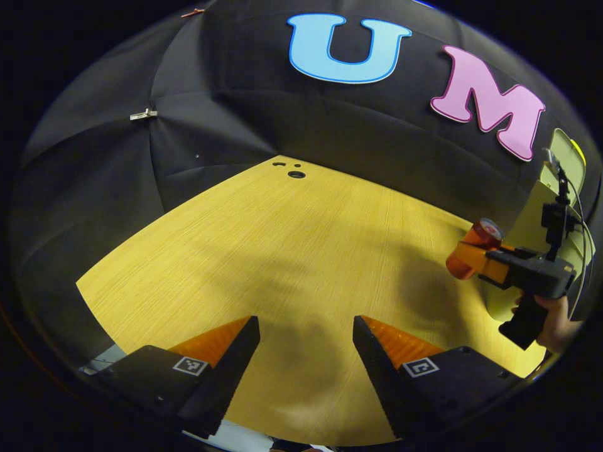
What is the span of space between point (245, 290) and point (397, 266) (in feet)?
0.880

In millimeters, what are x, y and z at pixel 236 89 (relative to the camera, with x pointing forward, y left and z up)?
(507, 221, 529)

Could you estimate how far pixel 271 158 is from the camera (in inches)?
27.16

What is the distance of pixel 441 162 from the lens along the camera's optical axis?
446mm

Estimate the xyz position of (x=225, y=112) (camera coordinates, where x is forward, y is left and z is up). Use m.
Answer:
(0.567, 0.268, 0.455)

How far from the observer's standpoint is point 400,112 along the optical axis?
16.01 inches

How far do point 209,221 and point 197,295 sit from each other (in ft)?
0.605

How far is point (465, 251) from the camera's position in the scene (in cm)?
22.0

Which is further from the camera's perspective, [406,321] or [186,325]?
[406,321]

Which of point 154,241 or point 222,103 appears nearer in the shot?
point 154,241

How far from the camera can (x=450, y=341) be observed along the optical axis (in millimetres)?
201

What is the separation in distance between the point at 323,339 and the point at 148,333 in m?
0.235

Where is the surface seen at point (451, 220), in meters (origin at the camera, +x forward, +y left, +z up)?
(0.515, -0.481, 0.027)

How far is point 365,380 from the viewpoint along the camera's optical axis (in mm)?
165

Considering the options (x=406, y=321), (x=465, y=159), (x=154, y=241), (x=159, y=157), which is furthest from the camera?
(x=159, y=157)

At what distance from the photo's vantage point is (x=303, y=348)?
0.201 m

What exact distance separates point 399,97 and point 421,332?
590 mm

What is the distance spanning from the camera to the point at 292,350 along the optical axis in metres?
0.197

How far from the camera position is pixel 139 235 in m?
0.308

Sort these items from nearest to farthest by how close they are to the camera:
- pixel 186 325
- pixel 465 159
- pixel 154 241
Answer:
pixel 186 325
pixel 154 241
pixel 465 159

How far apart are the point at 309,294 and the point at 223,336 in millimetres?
183

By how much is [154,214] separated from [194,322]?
615 millimetres

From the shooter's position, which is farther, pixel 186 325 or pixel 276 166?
pixel 276 166
